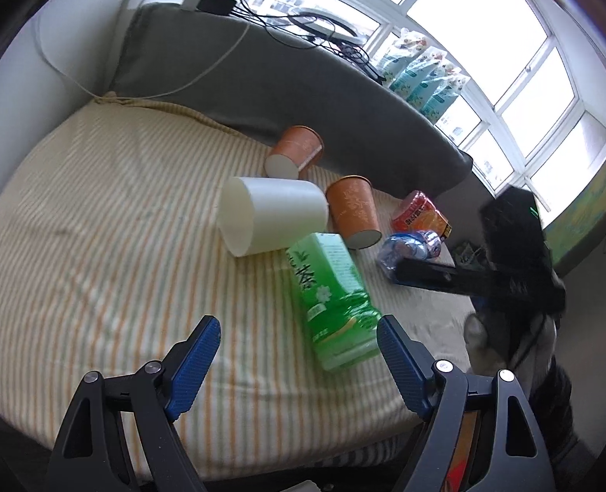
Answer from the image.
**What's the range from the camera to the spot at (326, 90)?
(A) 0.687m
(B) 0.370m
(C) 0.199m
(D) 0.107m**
(B) 0.370m

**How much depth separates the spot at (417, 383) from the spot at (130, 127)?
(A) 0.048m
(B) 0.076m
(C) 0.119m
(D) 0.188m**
(D) 0.188m

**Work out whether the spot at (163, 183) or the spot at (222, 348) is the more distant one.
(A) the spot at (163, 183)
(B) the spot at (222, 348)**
(A) the spot at (163, 183)

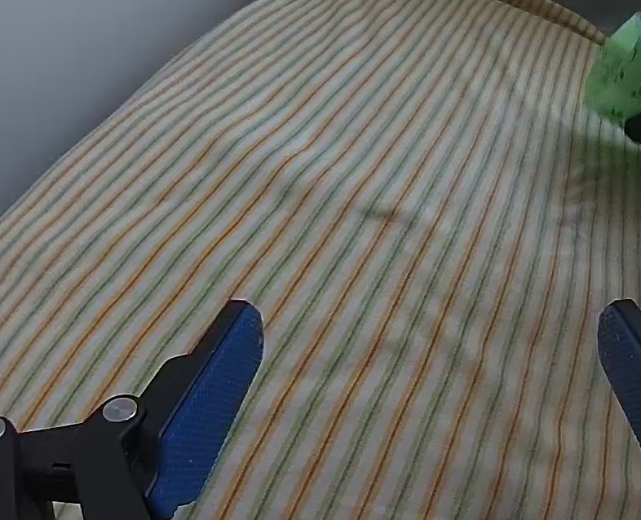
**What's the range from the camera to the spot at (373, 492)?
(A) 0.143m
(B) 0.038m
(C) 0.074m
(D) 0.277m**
(A) 0.143m

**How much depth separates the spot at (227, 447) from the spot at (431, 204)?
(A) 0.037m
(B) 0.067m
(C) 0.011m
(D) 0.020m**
(B) 0.067m

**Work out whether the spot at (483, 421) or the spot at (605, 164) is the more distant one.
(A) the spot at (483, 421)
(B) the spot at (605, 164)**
(B) the spot at (605, 164)

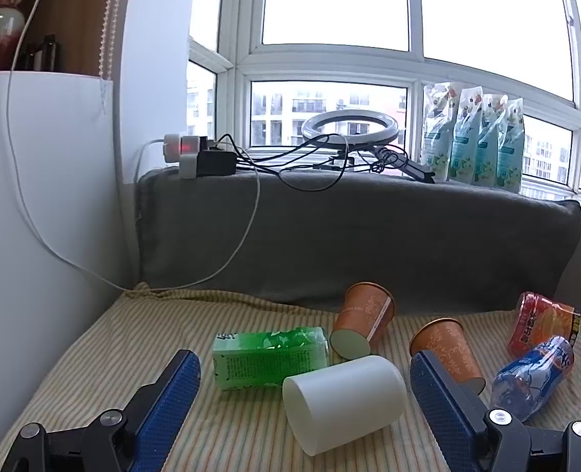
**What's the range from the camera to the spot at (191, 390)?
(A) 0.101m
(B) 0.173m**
(A) 0.101m

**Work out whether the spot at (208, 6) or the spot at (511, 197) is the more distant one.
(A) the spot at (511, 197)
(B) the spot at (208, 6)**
(B) the spot at (208, 6)

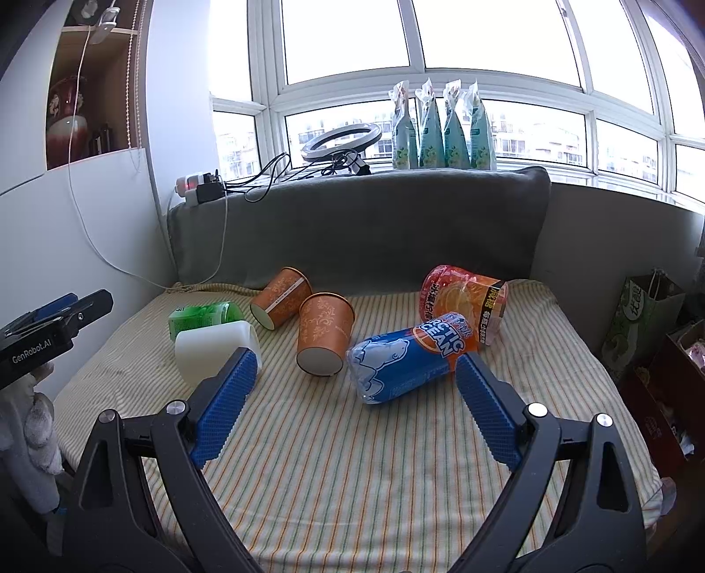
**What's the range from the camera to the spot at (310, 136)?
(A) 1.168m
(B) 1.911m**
(A) 1.168m

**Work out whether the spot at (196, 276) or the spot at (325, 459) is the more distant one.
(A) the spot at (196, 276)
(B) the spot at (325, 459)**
(A) the spot at (196, 276)

